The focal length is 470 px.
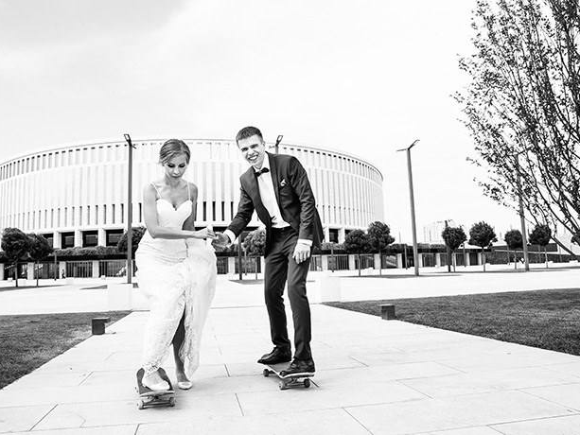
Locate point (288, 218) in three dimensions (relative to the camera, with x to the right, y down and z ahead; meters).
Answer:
(-0.02, 0.01, 3.95)

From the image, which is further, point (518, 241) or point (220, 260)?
point (220, 260)

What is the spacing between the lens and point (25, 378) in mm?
4234

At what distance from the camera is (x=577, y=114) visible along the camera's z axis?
32.5 ft

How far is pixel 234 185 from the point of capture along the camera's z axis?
70570mm

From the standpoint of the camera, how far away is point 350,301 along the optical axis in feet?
43.1

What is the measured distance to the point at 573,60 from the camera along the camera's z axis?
1001cm

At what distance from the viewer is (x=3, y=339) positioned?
22.8 ft

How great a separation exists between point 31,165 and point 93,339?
76156 mm

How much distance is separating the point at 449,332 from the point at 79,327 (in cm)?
633

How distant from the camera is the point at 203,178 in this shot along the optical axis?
6936 centimetres

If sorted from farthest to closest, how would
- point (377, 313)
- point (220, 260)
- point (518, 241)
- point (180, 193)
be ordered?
point (220, 260)
point (518, 241)
point (377, 313)
point (180, 193)

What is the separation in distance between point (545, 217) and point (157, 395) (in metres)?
9.84

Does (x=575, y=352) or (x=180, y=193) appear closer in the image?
(x=180, y=193)

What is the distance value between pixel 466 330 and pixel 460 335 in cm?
41

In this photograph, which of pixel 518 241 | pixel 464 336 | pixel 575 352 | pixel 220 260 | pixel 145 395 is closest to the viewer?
pixel 145 395

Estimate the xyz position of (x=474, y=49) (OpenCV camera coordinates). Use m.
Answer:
(4.46, -4.06, 11.55)

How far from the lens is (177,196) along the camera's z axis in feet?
12.1

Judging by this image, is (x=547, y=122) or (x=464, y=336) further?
(x=547, y=122)

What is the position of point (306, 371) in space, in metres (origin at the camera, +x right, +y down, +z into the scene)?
(0.12, 1.15, 3.54)

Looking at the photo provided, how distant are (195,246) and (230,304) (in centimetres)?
962

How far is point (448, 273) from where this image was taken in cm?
3525

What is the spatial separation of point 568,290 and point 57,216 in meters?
70.4
